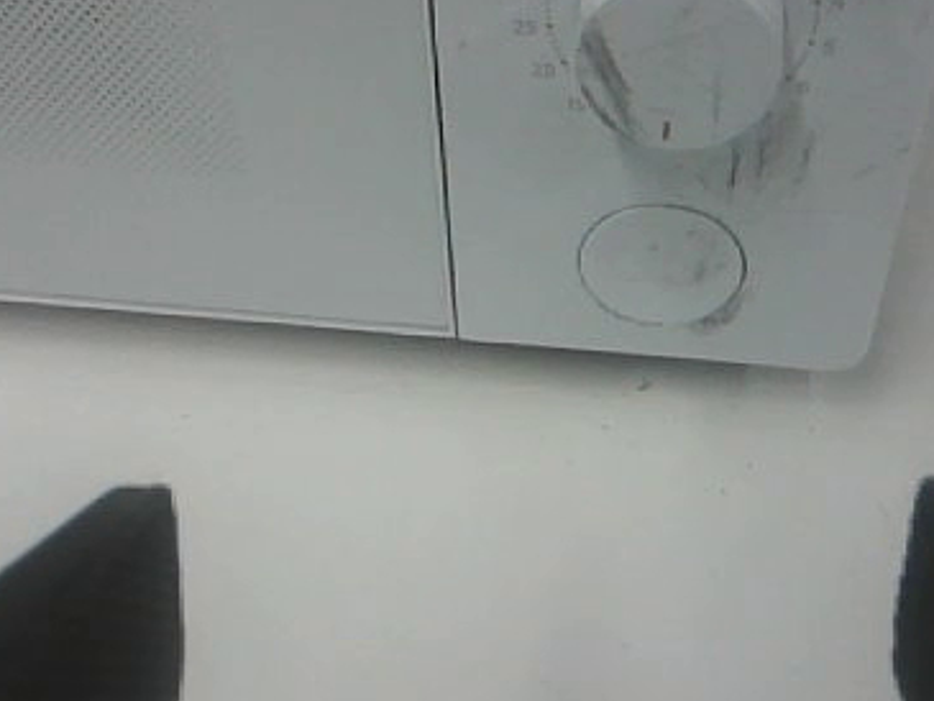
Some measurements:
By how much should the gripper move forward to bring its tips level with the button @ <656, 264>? 0.151 metres.
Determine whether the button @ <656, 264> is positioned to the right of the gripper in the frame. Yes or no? Yes.
